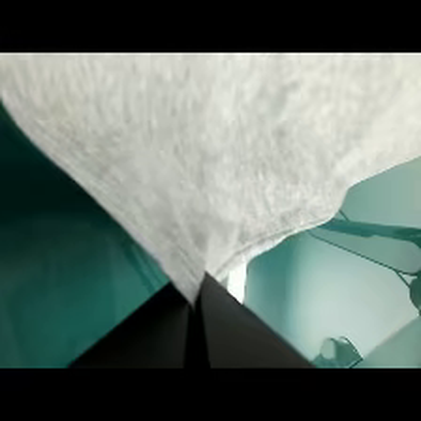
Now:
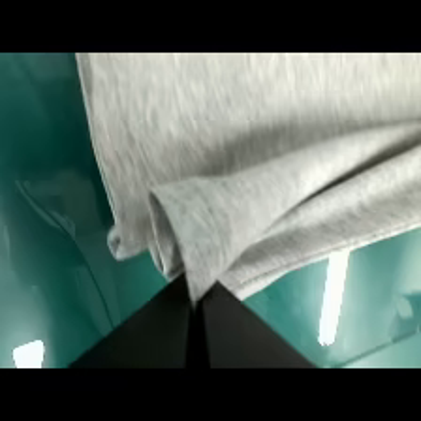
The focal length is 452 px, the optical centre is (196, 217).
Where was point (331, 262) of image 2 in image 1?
hidden
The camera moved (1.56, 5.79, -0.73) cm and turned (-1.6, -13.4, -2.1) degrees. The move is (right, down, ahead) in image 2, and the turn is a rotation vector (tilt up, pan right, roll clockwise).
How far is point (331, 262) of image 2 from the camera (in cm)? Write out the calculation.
Match in image 1: hidden, so can't triangulate
Estimated depth ≈ 31.6 cm
